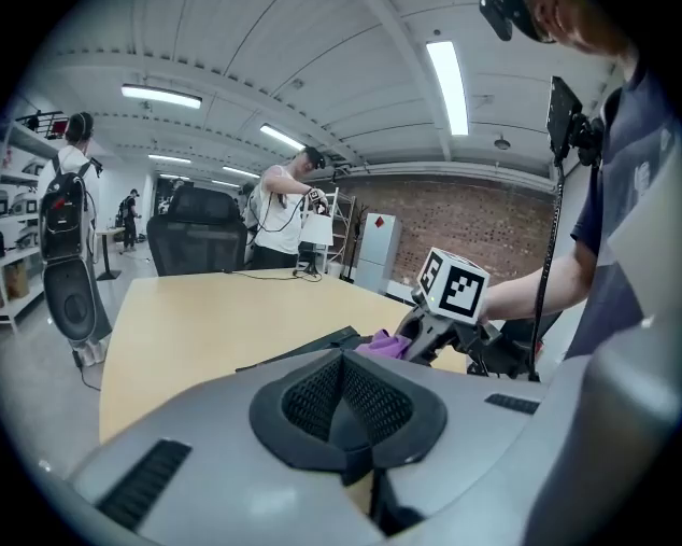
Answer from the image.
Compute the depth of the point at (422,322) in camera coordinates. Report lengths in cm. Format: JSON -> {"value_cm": 22.3}
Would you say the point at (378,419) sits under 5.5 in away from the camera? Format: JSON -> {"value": true}
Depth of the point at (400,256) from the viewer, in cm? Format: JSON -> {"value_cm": 298.0}
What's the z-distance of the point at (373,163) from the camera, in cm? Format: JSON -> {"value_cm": 325.2}
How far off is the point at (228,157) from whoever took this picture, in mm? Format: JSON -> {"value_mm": 3410}
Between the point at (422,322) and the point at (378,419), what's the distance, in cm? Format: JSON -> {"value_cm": 18.6}
